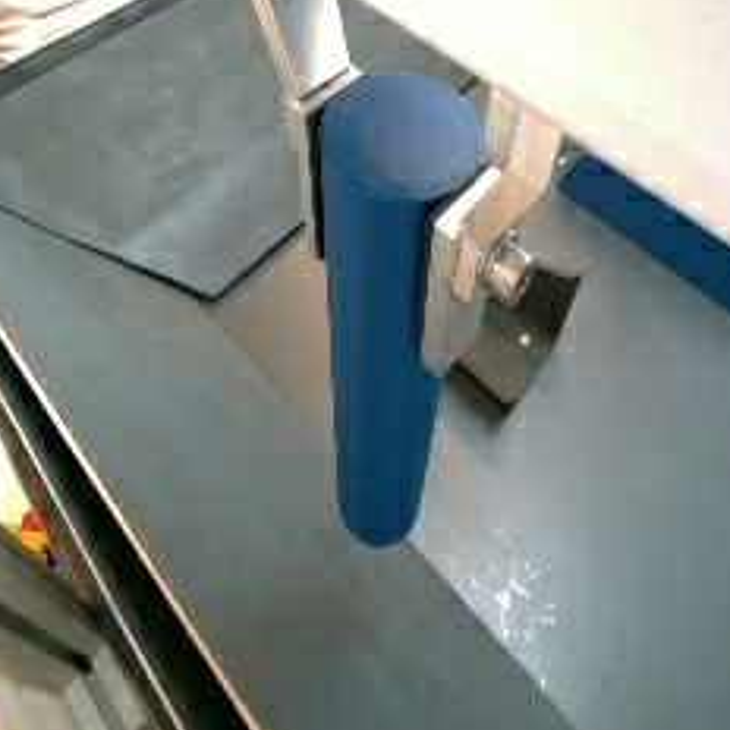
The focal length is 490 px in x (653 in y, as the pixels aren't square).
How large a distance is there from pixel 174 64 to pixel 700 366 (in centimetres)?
56.9

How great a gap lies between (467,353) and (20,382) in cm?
35.7

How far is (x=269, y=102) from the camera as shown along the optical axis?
0.539 m

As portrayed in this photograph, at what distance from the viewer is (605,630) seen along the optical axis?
370mm

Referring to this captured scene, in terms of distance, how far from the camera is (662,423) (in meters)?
0.451

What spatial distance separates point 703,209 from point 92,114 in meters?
0.517

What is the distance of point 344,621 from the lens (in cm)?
28.1

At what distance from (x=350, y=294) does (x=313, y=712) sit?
0.545 feet

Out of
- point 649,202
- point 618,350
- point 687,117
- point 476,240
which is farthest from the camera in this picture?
point 649,202

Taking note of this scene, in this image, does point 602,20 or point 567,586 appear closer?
point 602,20

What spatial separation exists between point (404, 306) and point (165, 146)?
0.439m

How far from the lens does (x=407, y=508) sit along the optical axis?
0.677ft

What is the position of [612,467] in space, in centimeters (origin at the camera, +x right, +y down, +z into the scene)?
(21.9, 6.8, 43.1)

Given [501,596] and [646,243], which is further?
[646,243]

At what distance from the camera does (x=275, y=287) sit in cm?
52.0

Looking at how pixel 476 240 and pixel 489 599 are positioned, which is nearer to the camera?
pixel 476 240

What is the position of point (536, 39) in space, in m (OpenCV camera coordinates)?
(0.025, -0.036, 0.072)

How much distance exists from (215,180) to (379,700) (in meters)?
0.410

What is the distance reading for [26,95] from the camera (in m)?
0.435

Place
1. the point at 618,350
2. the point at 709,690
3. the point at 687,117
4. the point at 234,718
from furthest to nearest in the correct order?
1. the point at 618,350
2. the point at 709,690
3. the point at 234,718
4. the point at 687,117

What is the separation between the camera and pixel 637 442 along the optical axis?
0.442 metres

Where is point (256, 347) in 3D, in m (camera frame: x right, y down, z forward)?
(-0.107, -0.013, 0.486)

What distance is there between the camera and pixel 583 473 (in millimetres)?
428
